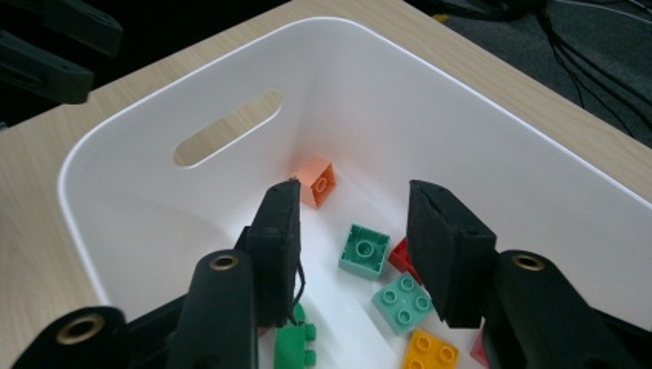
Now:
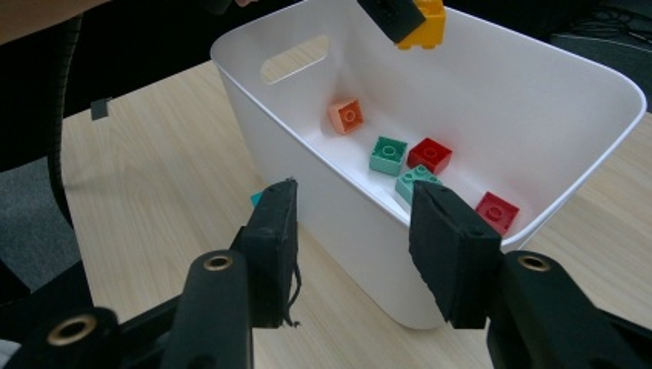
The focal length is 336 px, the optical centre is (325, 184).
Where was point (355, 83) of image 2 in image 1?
[322, 138]
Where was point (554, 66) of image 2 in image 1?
[630, 219]
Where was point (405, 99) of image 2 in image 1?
[388, 169]
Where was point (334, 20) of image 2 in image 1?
[286, 69]
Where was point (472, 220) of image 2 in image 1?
on the gripper
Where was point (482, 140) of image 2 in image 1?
hidden
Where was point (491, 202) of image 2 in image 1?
hidden
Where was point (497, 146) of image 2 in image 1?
hidden
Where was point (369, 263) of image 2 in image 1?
out of view
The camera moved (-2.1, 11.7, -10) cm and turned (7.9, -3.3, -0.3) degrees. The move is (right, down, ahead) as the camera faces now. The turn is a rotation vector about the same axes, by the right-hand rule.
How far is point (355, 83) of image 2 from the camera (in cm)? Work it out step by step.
Match in image 1: (322, 138)
Lens distortion: small
Without the rotation = (322, 138) rotated by (-7.9, 3.3, 0.3) degrees = (341, 185)
Disparity in y = 185 - 83 = 102 px
Pixels from centre = 185 - 184 = 1 px
Depth = (focal length * move down - pixels from centre * move ahead) / disparity = (336 * 11.7 - 1 * (-10)) / 102 = (3931.2 - (-10)) / 102 = 3941.2 / 102 = 38.6 cm
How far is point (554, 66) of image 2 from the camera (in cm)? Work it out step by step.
Match in image 1: (630, 219)
Lens distortion: small
Without the rotation = (630, 219) rotated by (-7.9, 3.3, 0.3) degrees = (676, 272)
Disparity in y = 272 - 66 = 206 px
Pixels from centre = 272 - 184 = 88 px
Depth = (focal length * move down - pixels from centre * move ahead) / disparity = (336 * 11.7 - 88 * (-10)) / 206 = (3931.2 - (-880)) / 206 = 4811.2 / 206 = 23.4 cm
